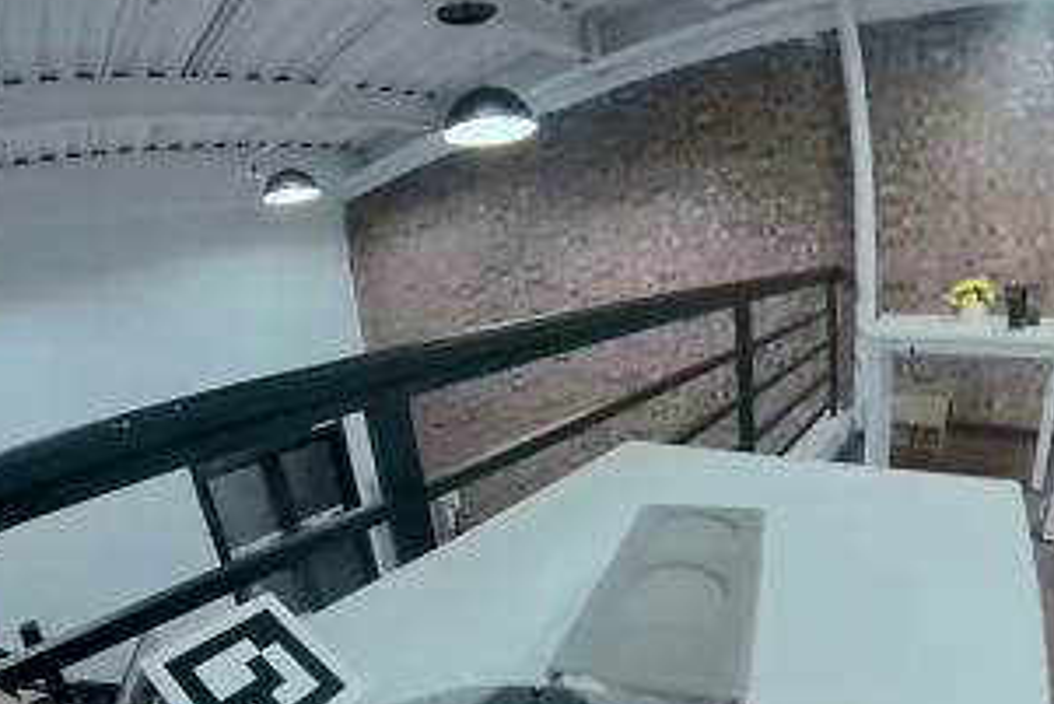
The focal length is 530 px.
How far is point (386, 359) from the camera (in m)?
0.680
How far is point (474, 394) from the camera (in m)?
4.527
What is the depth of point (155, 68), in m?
2.464
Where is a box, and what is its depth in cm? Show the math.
Pixel: (674, 597)
Endpoints: (593, 595), (753, 611)
Span in the image = √((753 - 593)² + (611 - 595)²) = 161 px
Physical span ≈ 10.8 cm
Distance = focal length × physical span / span in the image = 530 × 10.8 / 161 = 35.6 cm
